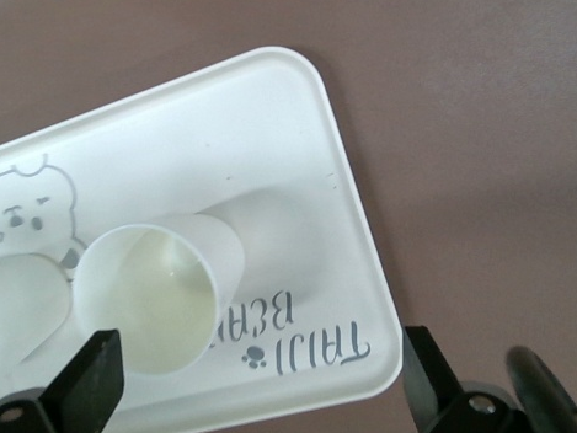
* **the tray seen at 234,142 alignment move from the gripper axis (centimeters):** 2.5 left, 5.6 up
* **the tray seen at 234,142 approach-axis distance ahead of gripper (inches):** 5.7
